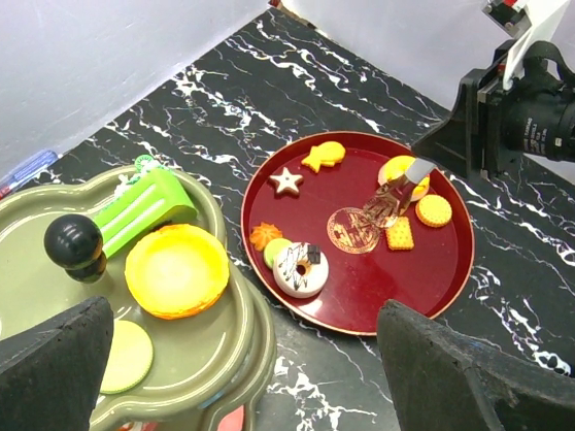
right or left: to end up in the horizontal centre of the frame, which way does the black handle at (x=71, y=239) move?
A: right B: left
A
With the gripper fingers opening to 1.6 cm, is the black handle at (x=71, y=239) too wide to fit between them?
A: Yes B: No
A
